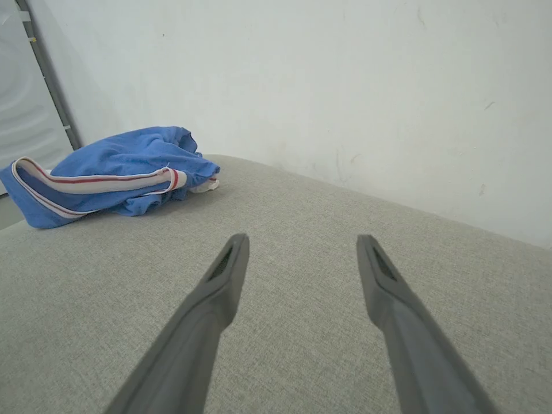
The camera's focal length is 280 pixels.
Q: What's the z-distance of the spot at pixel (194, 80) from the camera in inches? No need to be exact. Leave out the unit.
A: 30
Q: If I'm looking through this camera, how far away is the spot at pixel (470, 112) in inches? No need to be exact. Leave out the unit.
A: 15
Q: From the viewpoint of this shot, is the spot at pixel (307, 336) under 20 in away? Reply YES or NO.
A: YES
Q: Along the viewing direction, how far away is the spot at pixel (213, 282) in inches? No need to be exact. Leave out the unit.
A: 3
